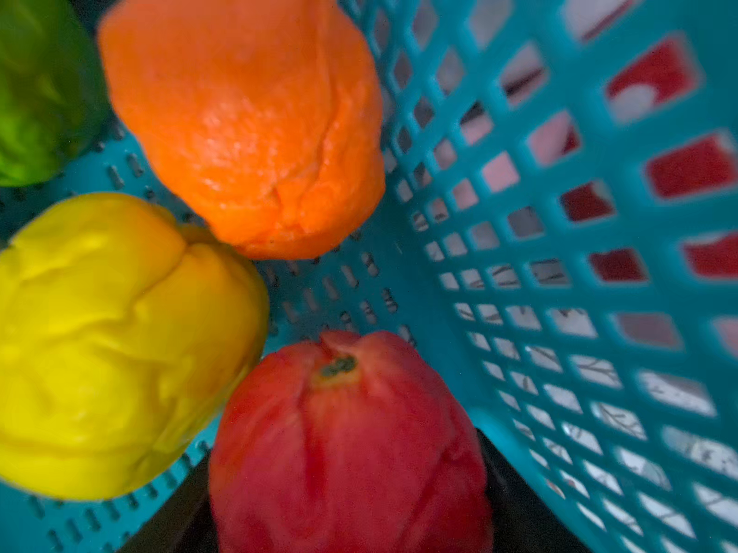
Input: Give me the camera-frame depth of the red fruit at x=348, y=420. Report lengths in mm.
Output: roughly 62 millimeters
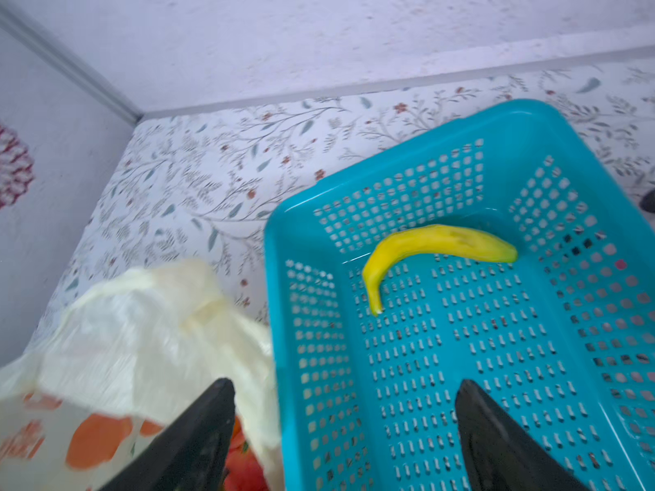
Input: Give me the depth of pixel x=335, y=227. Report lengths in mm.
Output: roughly 292 millimeters
